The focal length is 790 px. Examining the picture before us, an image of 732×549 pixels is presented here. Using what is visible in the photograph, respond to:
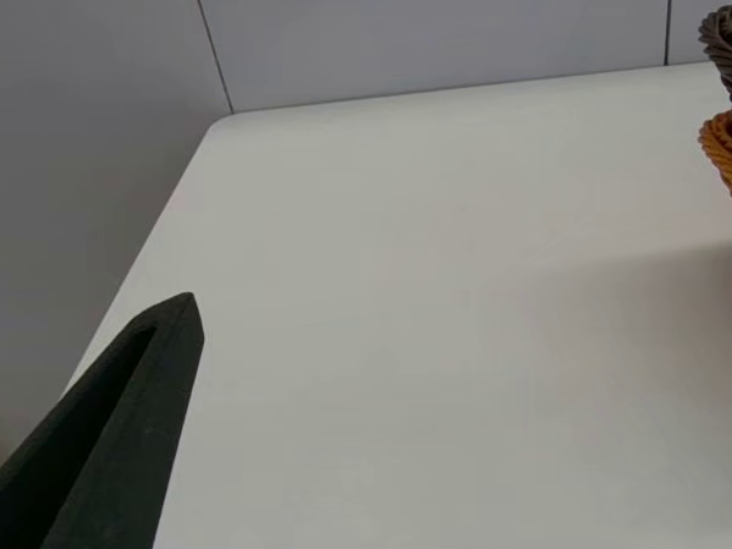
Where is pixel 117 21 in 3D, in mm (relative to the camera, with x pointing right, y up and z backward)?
(-199, 204, -688)

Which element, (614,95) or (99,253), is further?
(99,253)

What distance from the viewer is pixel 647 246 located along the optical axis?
488mm

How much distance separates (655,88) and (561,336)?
32.6 cm

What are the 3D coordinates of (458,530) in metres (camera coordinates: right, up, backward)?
(0.042, -0.114, -0.341)

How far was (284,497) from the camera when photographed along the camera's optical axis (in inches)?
14.70

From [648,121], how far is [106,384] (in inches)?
23.11

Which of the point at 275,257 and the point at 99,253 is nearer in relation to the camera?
the point at 275,257

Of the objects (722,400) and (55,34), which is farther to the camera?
(55,34)

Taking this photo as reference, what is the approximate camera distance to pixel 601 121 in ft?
2.048

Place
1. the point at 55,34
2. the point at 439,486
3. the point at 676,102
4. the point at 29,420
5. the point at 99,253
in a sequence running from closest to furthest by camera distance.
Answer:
the point at 439,486
the point at 676,102
the point at 55,34
the point at 99,253
the point at 29,420

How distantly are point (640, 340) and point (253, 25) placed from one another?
431mm

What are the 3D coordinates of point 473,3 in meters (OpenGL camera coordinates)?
(0.090, 0.222, -0.665)

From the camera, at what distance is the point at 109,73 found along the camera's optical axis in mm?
713

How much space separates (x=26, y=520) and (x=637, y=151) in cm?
56.3

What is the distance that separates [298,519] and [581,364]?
168mm

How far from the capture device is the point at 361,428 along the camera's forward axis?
40.1 cm

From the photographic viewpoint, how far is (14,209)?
2.604 feet

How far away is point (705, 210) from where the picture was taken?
0.508 meters

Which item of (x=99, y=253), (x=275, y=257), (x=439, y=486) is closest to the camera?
(x=439, y=486)

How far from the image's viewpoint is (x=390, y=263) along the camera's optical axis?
514 mm

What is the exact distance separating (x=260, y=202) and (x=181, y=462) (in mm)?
245

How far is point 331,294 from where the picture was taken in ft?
1.627
